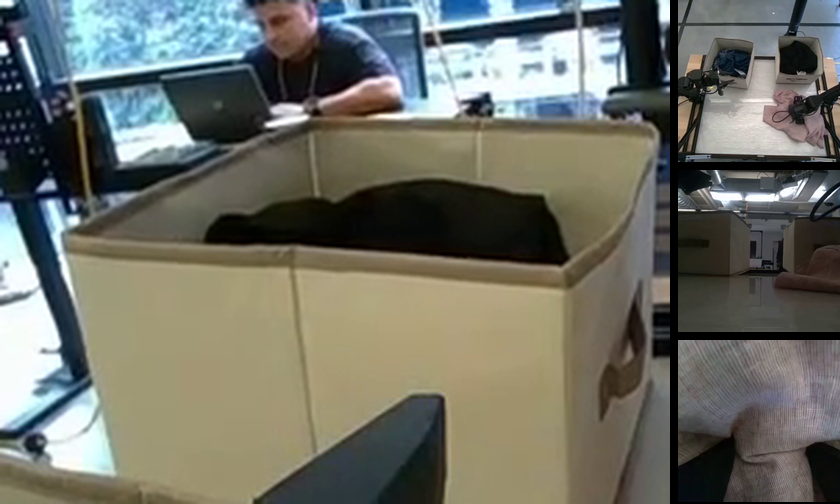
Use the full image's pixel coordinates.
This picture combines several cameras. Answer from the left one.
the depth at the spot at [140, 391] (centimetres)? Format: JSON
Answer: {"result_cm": 53.3}
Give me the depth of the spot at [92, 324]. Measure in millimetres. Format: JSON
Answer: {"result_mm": 527}
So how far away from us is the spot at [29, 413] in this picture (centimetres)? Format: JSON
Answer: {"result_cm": 301.6}
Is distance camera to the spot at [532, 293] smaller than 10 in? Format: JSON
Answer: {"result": false}
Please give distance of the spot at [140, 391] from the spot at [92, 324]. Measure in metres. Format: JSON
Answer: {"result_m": 0.045}
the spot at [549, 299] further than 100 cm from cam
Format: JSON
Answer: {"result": false}
